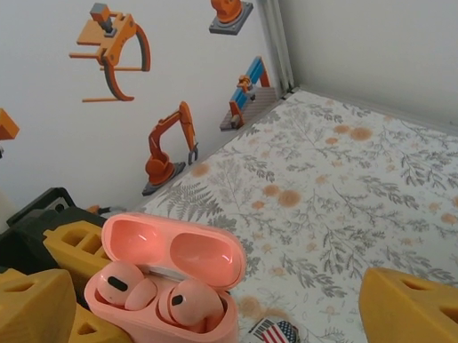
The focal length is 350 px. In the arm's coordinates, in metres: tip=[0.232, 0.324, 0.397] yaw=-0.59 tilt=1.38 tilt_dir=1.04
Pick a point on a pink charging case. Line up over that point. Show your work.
Pink charging case: pixel (180, 251)
Going straight down, the gripper lands: below the image
Gap right in the image ≈ -0.020 m
Gap up in the image ≈ 0.030 m
Image right, in the arm's axes = (cos(yaw), sin(yaw)) = (cos(-0.59), sin(-0.59)) = (0.831, -0.556)
Image up, in the arm's axes = (-sin(yaw), cos(yaw)) = (0.556, 0.831)
Move = gap right * image right + gap up * image up = -0.020 * (0.831, -0.556) + 0.030 * (0.556, 0.831) = (0.000, 0.036) m
Target = tip + move = (0.232, 0.324) + (0.000, 0.036) = (0.232, 0.360) m
Distance to move = sqrt(0.000^2 + 0.036^2) = 0.036 m
Lined up before the move (within 0.02 m)? 0.036 >= 0.02, so no
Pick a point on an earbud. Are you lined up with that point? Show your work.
Earbud: pixel (122, 286)
Going straight down, the gripper lands: below the image
Gap right in the image ≈ -0.041 m
Gap up in the image ≈ 0.017 m
Image right, in the arm's axes = (cos(yaw), sin(yaw)) = (cos(-0.59), sin(-0.59)) = (0.831, -0.556)
Image up, in the arm's axes = (-sin(yaw), cos(yaw)) = (0.556, 0.831)
Move = gap right * image right + gap up * image up = -0.041 * (0.831, -0.556) + 0.017 * (0.556, 0.831) = (-0.025, 0.037) m
Target = tip + move = (0.232, 0.324) + (-0.025, 0.037) = (0.207, 0.361) m
Distance to move = sqrt((-0.025)^2 + 0.037^2) = 0.045 m
Lined up (within 0.02 m)? 0.045 >= 0.02, so no
